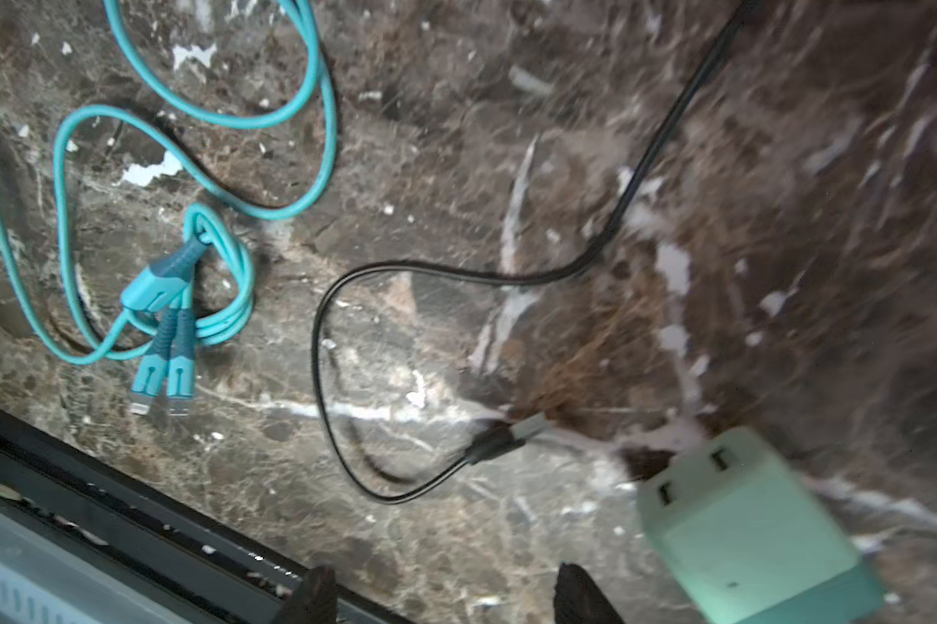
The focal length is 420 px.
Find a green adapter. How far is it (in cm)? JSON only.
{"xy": [764, 559], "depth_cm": 10.8}
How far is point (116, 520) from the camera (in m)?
0.21
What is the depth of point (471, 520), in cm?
16.0
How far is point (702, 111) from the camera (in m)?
0.12
